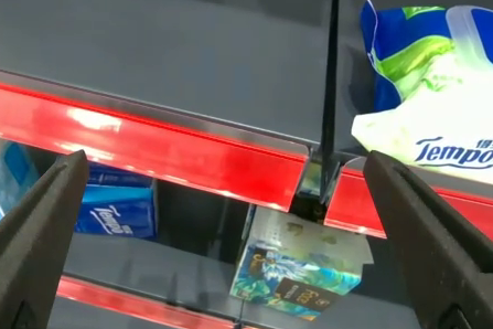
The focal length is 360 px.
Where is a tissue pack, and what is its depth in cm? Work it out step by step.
Position in the image: (303, 257)
Opposite edges: (243, 250), (358, 284)
Size in pixels = sqrt((358 - 243)^2 + (284 - 250)^2) = 120 px
Physical size: about 14.1 cm
Distance from the camera = focal length * physical size / size in pixels = 360 * 14.1 / 120 = 42.3 cm
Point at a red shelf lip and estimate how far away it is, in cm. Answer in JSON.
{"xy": [83, 292], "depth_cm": 60.6}
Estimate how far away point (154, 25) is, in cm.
28.7
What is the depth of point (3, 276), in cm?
7.3
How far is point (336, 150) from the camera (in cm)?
22.0
